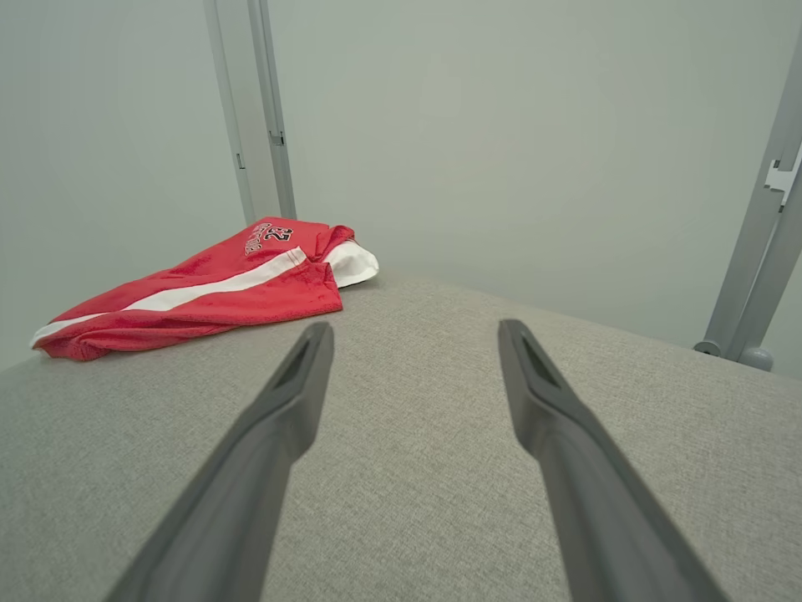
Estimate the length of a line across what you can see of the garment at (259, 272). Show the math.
Real span ≈ 30.6 cm
Opposite edges: (62, 314), (367, 250)
Span in pixels = √((367 - 62)² + (314 - 250)²) = 312 px
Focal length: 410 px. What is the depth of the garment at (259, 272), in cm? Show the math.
Depth = focal length × real span / span in pixels = 410 × 30.6 / 312 = 40.2 cm
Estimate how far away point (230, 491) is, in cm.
6.5
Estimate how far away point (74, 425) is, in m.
0.290
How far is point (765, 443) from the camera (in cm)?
24.7
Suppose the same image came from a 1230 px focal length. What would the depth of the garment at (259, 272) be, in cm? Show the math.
Depth = focal length × real span / span in pixels = 1230 × 30.6 / 312 = 120.6 cm
